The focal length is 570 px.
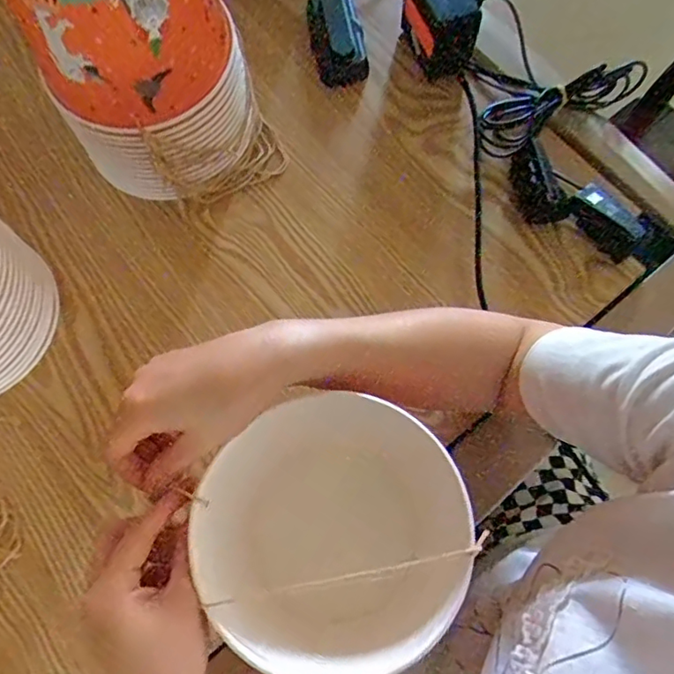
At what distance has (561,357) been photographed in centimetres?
36.9

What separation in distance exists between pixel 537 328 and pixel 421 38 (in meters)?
0.336

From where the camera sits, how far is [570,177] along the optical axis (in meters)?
0.529

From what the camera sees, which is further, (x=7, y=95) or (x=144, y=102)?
(x=7, y=95)

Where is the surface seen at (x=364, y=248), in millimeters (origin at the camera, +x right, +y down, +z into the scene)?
(26, -83, 535)

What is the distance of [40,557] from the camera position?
450 millimetres

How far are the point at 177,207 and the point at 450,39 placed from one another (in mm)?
315

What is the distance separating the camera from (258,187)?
55.4 cm

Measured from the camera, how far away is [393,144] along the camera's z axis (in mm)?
574

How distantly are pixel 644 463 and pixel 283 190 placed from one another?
388mm

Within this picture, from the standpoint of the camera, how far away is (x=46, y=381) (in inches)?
19.39

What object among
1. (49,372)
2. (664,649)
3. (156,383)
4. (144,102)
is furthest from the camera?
(49,372)

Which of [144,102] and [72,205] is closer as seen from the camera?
[144,102]

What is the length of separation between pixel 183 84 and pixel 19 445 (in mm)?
319

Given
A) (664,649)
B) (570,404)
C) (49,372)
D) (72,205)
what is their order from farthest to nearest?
(72,205), (49,372), (570,404), (664,649)

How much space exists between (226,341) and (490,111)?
37.7 centimetres

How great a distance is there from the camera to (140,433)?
320 millimetres

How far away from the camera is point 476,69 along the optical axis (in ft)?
1.878

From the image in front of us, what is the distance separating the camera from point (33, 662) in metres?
0.426

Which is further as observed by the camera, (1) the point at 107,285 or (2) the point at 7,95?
(2) the point at 7,95

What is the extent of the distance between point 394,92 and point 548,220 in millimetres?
207

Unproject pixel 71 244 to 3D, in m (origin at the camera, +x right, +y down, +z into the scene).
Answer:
(-0.248, -0.086, 0.533)

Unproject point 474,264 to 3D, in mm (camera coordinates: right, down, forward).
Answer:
(126, -67, 523)
